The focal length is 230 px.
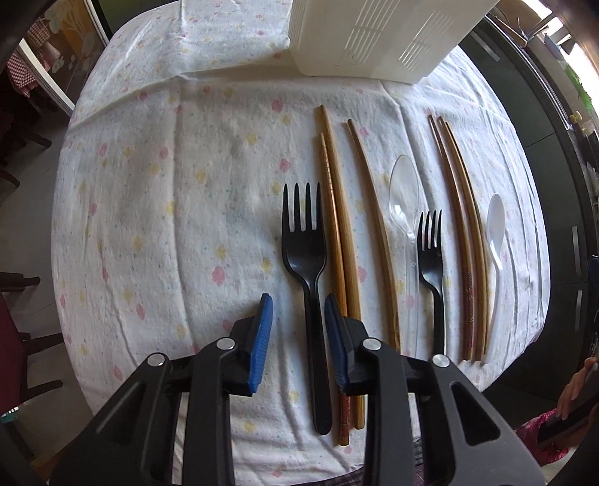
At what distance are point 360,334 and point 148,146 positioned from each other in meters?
0.175

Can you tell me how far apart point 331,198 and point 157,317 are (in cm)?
13.3

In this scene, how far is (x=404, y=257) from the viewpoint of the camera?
0.483 ft

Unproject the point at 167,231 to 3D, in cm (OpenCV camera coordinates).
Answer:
(-8.0, -0.8, 12.6)

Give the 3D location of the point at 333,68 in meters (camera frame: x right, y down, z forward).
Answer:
(0.030, -0.145, 0.148)

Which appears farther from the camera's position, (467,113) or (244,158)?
(467,113)

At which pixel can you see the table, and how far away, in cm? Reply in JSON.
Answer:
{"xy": [150, 224], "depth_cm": 12.4}

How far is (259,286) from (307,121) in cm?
11.8

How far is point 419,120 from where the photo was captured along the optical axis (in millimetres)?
165

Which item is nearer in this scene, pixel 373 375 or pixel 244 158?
pixel 373 375

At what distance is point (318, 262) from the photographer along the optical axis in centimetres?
13.5

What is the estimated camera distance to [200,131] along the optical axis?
0.136 meters

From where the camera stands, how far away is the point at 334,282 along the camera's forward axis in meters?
0.138

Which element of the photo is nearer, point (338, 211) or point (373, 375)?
point (373, 375)

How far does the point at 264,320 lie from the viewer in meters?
0.104

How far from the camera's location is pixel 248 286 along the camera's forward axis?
130mm

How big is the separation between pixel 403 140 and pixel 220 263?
0.541 ft

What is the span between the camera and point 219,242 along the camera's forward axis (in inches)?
5.13
